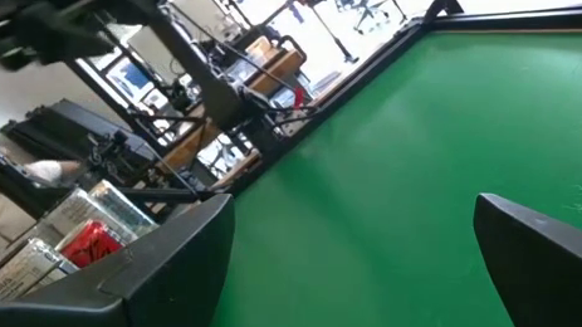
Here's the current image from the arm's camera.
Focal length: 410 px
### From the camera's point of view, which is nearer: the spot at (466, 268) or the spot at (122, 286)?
the spot at (122, 286)

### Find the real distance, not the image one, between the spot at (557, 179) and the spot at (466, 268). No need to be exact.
around 10cm

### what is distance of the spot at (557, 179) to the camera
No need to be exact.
around 30cm

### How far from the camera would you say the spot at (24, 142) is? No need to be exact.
around 215cm

